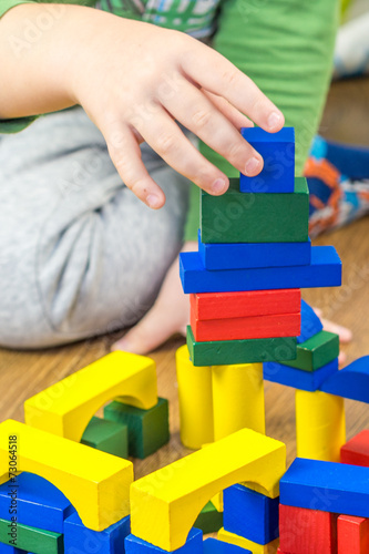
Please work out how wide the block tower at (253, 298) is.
8.8 centimeters.
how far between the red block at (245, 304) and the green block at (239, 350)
2.9 centimeters.
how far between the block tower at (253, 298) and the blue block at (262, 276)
1.4 centimeters.
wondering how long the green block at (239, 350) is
5.9 centimeters.
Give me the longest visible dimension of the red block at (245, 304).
6.0 centimeters.
